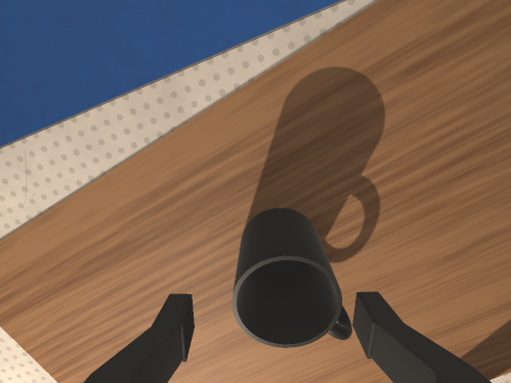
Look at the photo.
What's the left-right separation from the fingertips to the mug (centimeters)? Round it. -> 2 centimetres to the right
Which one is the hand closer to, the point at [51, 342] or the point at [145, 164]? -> the point at [145, 164]
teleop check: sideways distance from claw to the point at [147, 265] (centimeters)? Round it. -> 11 centimetres to the left
